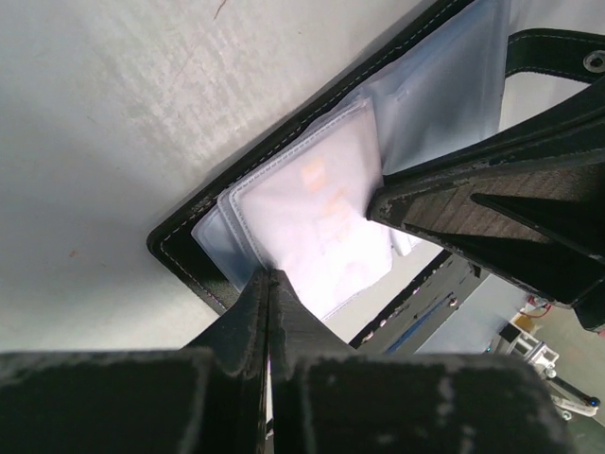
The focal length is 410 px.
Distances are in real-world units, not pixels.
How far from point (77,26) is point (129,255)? 6 cm or so.
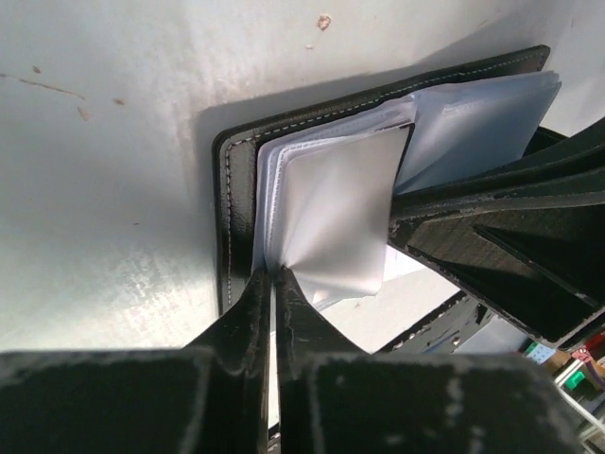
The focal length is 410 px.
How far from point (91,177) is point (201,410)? 8 cm or so.
